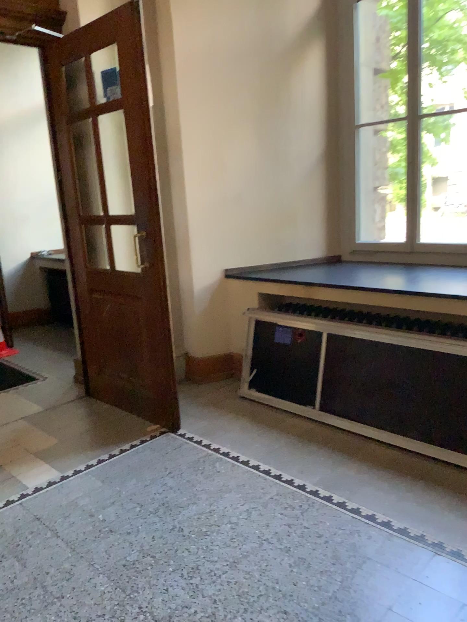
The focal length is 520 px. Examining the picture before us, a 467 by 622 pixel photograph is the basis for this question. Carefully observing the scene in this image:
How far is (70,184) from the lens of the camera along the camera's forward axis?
154 inches

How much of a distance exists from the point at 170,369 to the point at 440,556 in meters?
1.90

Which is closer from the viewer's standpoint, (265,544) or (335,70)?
(265,544)

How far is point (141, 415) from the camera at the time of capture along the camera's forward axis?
3.69 m

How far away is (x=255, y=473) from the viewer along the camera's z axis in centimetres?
286

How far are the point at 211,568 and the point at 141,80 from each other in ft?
8.67

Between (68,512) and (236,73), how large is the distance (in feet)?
10.7

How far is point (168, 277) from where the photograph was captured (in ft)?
14.1

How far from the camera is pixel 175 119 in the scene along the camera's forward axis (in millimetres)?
3959

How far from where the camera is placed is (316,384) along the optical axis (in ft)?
11.7

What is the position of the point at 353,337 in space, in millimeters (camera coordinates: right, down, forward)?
(779, 218, 3365)

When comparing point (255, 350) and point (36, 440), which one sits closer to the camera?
point (36, 440)

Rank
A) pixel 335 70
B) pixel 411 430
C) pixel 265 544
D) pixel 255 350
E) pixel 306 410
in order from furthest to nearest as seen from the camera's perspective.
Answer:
pixel 335 70, pixel 255 350, pixel 306 410, pixel 411 430, pixel 265 544

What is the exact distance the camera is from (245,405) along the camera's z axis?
3746 mm

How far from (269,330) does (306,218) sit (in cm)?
116

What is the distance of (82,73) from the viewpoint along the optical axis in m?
3.43

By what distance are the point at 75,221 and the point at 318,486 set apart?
2.59 meters

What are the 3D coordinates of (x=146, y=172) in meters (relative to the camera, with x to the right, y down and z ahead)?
(-0.53, -0.81, 3.18)

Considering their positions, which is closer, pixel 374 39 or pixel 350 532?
pixel 350 532

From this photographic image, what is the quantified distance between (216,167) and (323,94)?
3.66ft

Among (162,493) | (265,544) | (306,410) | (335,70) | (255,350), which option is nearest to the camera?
(265,544)

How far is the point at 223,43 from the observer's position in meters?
3.93

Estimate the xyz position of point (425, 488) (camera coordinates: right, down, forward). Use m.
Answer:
(0.98, 0.93, 2.63)
